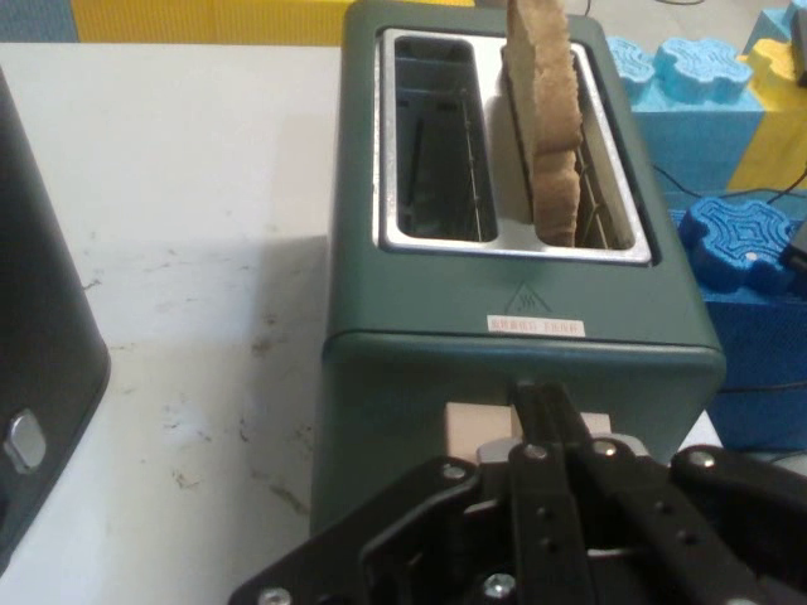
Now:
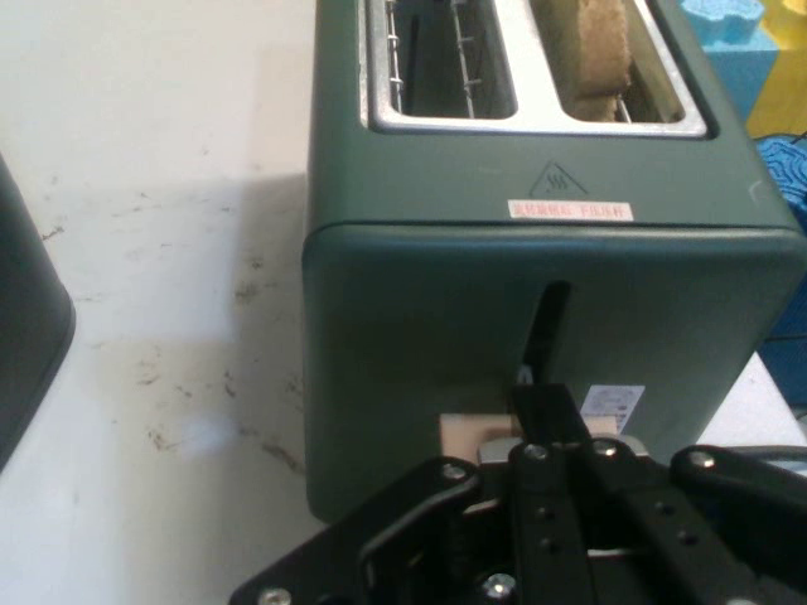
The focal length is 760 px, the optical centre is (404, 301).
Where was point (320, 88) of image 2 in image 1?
[341, 208]
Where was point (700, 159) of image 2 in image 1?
[644, 283]
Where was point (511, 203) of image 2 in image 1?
[489, 318]
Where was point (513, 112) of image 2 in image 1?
[495, 236]
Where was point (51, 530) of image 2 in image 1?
[87, 555]
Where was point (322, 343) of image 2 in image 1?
[333, 419]
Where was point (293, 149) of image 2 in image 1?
[306, 213]
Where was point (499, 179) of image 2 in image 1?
[481, 296]
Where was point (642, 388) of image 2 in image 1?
hidden
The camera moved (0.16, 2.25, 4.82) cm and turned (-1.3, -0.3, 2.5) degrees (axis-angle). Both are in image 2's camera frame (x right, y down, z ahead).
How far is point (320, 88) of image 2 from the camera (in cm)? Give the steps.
Same point in image 1: (341, 208)
Lens distortion: small
Without the rotation = (341, 208) rotated by (1.3, 0.3, -2.5) degrees = (340, 193)
Shift in y = 193 - 88 = 105 px
Pixels from centre = 193 - 301 = -108 px
Depth = (focal length × move down - pixels from centre × move ahead) / shift = (760 × 2.25 - (-108) × 4.82) / 105 = (1710 - (-520.56)) / 105 = 2230.56 / 105 = 21.2 cm
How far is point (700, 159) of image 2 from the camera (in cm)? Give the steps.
Same point in image 1: (644, 283)
Lens distortion: small
Without the rotation = (644, 283) rotated by (1.3, 0.3, -2.5) degrees = (647, 255)
Shift in y = 255 - 159 = 96 px
Pixels from centre = 255 - 301 = -46 px
Depth = (focal length × move down - pixels from centre × move ahead) / shift = (760 × 2.25 - (-46) × 4.82) / 96 = (1710 - (-221.72)) / 96 = 1931.72 / 96 = 20.1 cm
